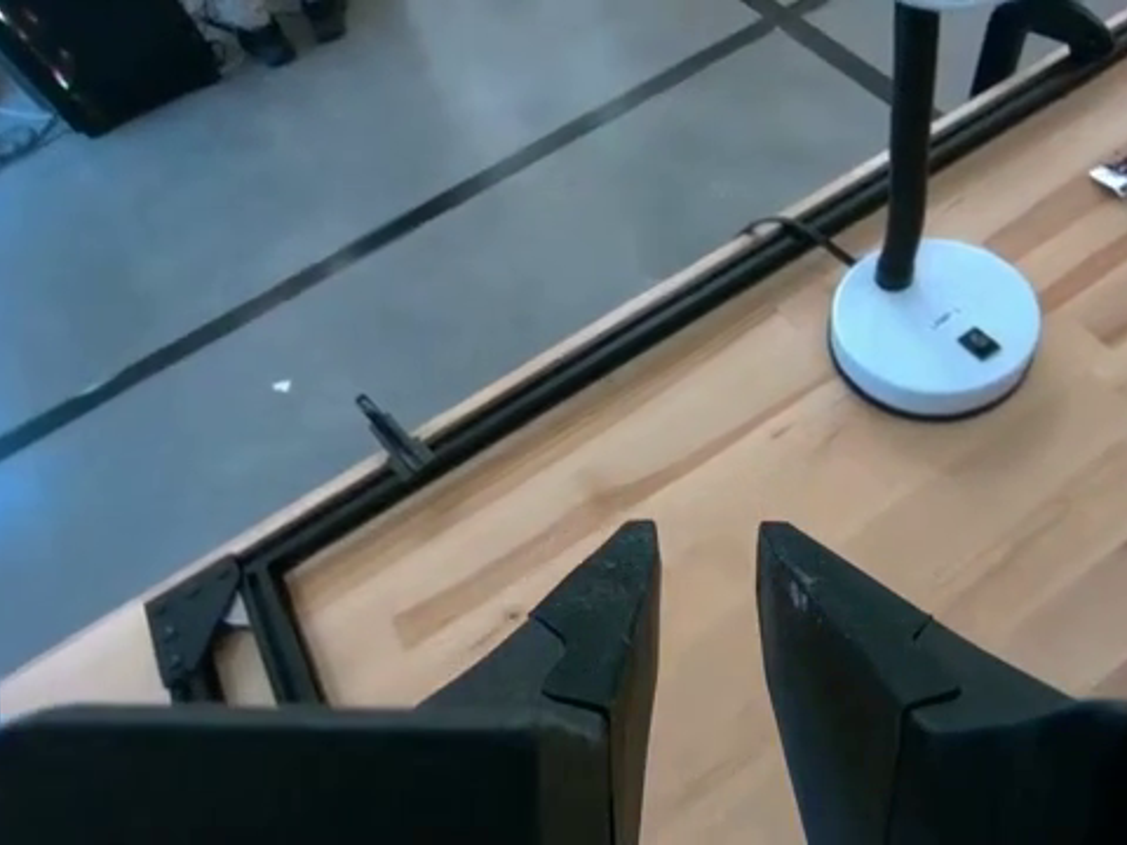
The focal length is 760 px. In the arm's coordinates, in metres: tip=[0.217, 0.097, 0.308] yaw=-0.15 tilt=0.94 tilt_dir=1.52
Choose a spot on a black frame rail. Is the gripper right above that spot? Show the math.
Black frame rail: at (233, 595)
Where the gripper would land: (763, 820)
Gap right in the image ≈ -0.310 m
Gap up in the image ≈ 0.127 m
Image right, in the arm's axes = (cos(yaw), sin(yaw)) = (cos(-0.15), sin(-0.15)) = (0.989, -0.149)
Image up, in the arm's axes = (-sin(yaw), cos(yaw)) = (0.149, 0.989)
Move = gap right * image right + gap up * image up = -0.310 * (0.989, -0.149) + 0.127 * (0.149, 0.989) = (-0.288, 0.172) m
New position = tip + move = (0.217, 0.097) + (-0.288, 0.172) = (-0.071, 0.269) m
Length of the move = sqrt((-0.288)^2 + 0.172^2) = 0.335 m
Lined up (within 0.02 m)? 0.335 >= 0.02, so no
